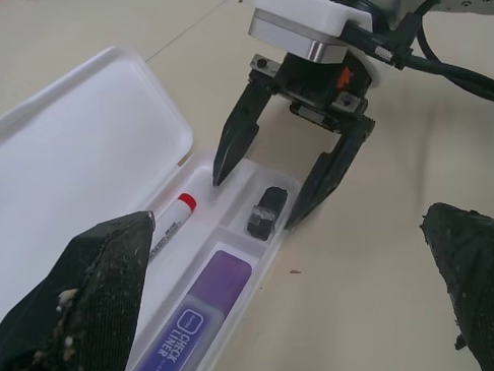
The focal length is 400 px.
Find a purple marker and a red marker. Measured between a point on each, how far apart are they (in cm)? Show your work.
Purple marker: pixel (165, 369), depth ≈ 19.9 cm
Red marker: pixel (181, 208), depth ≈ 27.6 cm
Gap across the image ≈ 7.7 cm
Depth gap = 27.6 − 19.9 = 7.7 cm
Distance = √(gap across the image² + depth gap²) = √(7.7² + 7.7²) = 10.9 cm
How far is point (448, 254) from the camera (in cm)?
9.0
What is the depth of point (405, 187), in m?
0.301
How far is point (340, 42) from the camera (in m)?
0.187
